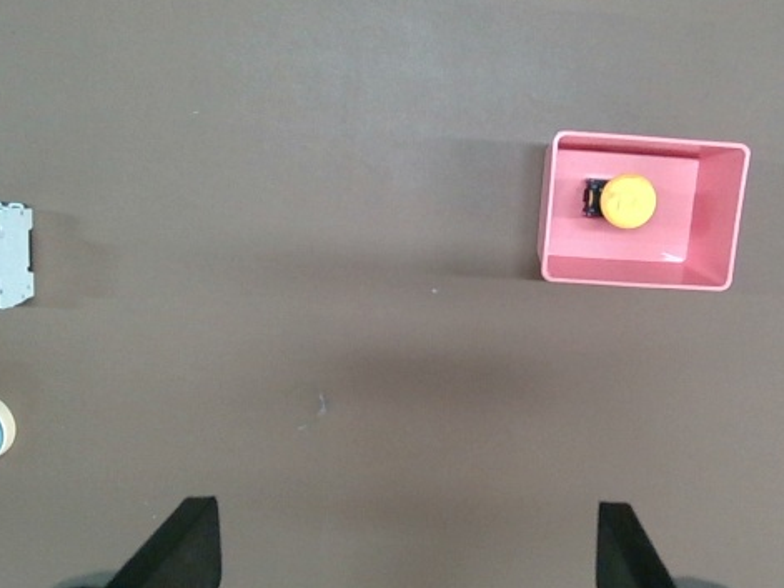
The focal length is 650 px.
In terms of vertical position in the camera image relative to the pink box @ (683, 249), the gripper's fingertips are further down.
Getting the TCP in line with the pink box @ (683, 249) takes 20.6 cm to the right and 4.5 cm up.
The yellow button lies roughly 34.0 cm from the fingertips.
